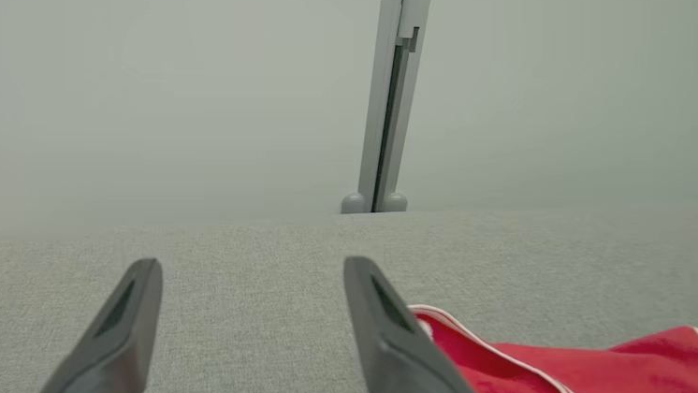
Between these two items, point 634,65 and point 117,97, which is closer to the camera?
point 117,97

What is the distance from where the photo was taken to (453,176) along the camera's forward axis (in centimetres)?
85.8

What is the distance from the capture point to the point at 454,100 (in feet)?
2.599

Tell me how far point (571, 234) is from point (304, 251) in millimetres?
251

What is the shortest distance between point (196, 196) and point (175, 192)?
37mm

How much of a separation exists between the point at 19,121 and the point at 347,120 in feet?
1.688

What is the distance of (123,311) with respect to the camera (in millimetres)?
77

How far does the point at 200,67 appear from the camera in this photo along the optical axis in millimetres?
674

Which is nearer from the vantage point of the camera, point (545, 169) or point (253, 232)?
point (253, 232)

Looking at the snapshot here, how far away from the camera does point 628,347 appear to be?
263 mm

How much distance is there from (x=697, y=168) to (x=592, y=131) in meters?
0.254

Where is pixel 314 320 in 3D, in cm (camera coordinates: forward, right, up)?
(29.9, -2.2, -8.2)

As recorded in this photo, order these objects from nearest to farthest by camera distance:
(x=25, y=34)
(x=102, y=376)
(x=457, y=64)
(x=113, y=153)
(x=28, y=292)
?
(x=102, y=376), (x=28, y=292), (x=25, y=34), (x=113, y=153), (x=457, y=64)

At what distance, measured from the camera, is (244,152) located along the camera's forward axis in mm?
746

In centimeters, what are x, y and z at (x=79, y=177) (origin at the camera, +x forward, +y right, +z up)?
(69.2, -43.9, 3.5)

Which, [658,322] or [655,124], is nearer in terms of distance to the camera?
[658,322]

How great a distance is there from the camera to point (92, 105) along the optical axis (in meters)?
0.653

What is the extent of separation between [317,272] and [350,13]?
471mm

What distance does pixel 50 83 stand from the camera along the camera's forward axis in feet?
2.050

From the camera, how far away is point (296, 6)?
2.207ft

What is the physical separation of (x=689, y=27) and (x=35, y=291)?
98.8 cm

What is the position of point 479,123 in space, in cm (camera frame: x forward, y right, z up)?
(82.1, 21.1, 11.9)

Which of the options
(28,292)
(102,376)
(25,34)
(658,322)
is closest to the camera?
(102,376)
